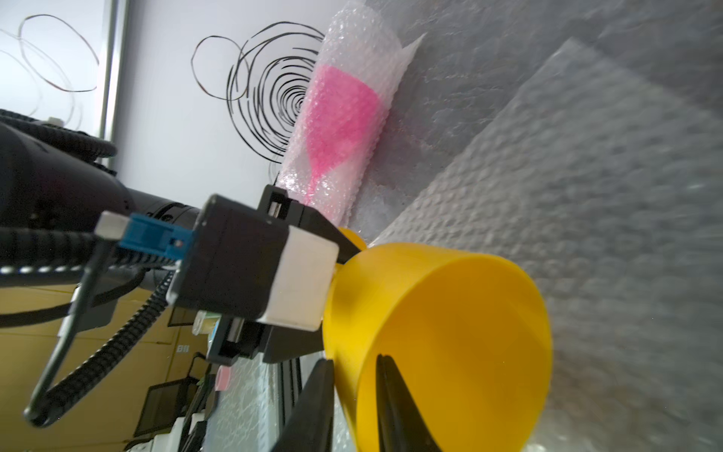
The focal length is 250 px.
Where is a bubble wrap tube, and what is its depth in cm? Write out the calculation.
Position in the image: (362, 61)
Edges: (305, 96), (381, 128)
Size in pixels = sqrt((381 - 305)^2 + (128 - 96)^2) = 82 px
Physical size: about 9.4 cm
Depth = focal length * physical size / size in pixels = 250 * 9.4 / 82 = 28.7 cm
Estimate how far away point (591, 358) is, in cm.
10.9
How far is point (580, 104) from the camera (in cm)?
13.9
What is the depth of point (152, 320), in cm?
10.8
